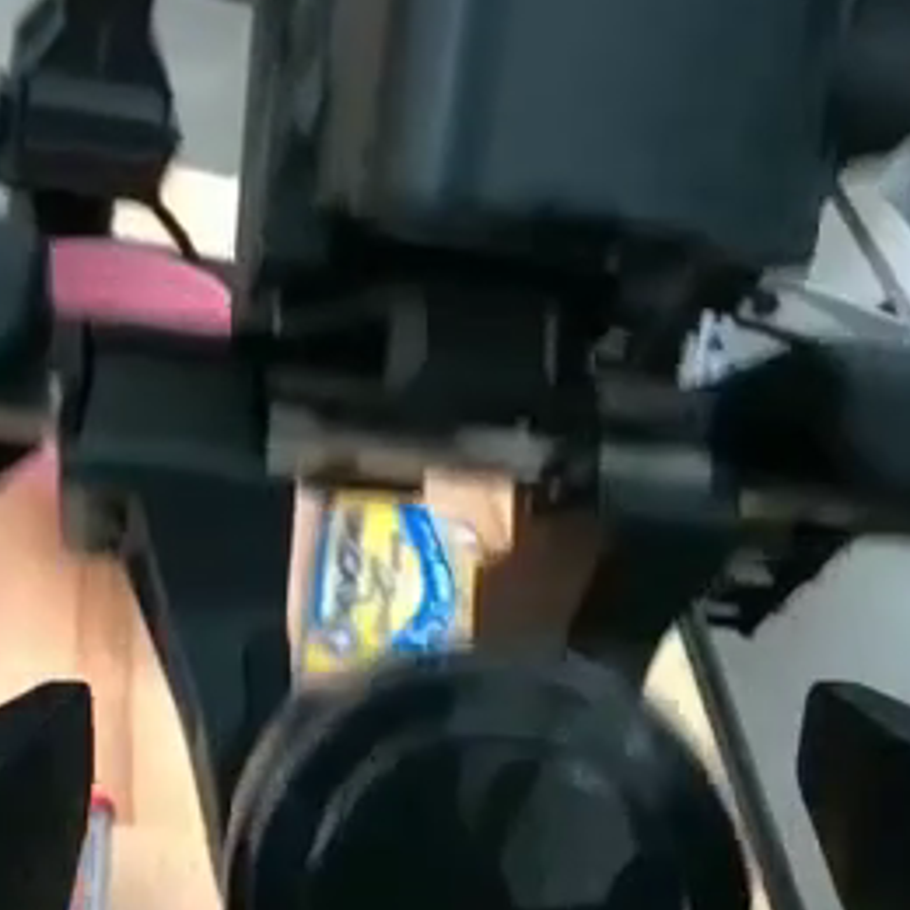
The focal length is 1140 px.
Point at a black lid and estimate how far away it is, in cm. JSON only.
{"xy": [488, 869], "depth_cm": 8.9}
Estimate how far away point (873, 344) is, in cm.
16.3
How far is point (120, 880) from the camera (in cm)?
44.8
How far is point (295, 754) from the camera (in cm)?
9.0
